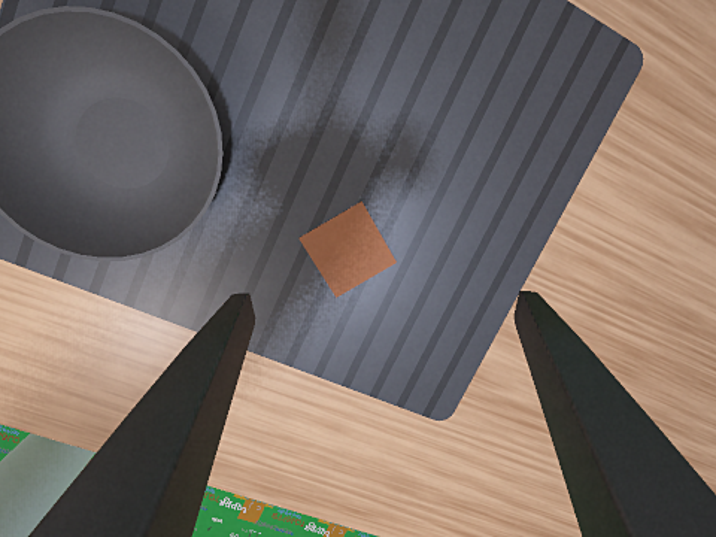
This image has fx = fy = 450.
How far should the hand move laterally to line up with the surface at column 130, row 217? 20.1 centimeters to the left
Tell me whether the tile is left or right of the end effector. left
State the distance between the gripper fingertips and the bowl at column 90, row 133. 35.0 centimeters
Looking at this frame, how far are the fingertips from the surface at column 251, row 269? 30.7 centimeters
Sideways adjustment for the surface at column 46, row 340? 28.9 centimeters to the left
